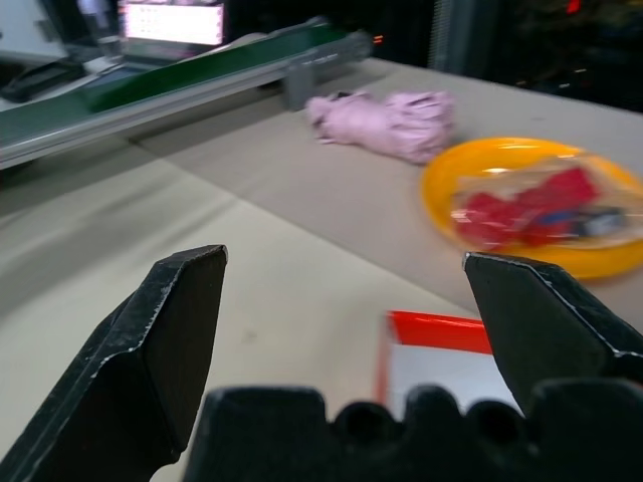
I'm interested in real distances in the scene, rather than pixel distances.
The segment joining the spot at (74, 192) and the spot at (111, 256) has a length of fourteen centimetres.
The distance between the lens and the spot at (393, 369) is twenty-three centimetres.
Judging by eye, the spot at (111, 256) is thirty-four centimetres from the camera.
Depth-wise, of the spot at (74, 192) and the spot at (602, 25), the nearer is the spot at (74, 192).
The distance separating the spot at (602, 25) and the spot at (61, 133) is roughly one hundred three centimetres.
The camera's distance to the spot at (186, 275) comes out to eight centimetres.
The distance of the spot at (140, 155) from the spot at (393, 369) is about forty centimetres.
